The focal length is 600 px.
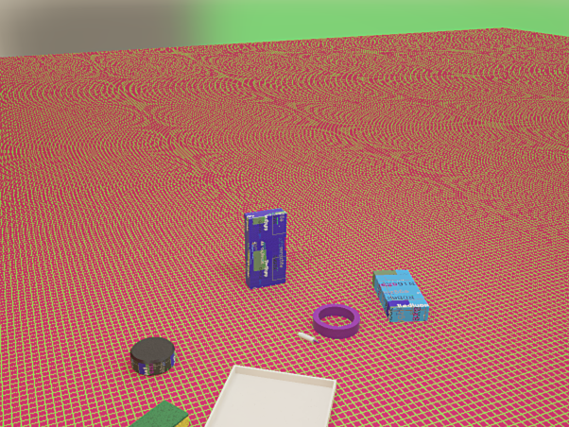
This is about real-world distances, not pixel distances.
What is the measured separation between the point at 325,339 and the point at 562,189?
1225 mm

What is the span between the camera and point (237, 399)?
1.045 m

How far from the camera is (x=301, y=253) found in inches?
62.26

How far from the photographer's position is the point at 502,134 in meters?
2.664

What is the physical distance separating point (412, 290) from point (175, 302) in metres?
0.534

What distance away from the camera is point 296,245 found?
1629 mm

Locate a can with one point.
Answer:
(152, 356)

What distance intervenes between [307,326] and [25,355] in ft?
1.874

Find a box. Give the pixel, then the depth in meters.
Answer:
(265, 247), 1.377 meters

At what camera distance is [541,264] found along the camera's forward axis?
5.049ft

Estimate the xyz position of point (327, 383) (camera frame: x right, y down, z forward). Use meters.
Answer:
(0.078, 0.307, 1.074)

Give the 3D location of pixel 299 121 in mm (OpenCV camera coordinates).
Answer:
(69, -436, 2866)

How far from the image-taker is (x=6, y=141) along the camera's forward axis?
2541 millimetres

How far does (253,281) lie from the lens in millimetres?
1399

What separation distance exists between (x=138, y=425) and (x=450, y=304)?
2.441 ft

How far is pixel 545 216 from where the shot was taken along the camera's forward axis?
5.977 feet
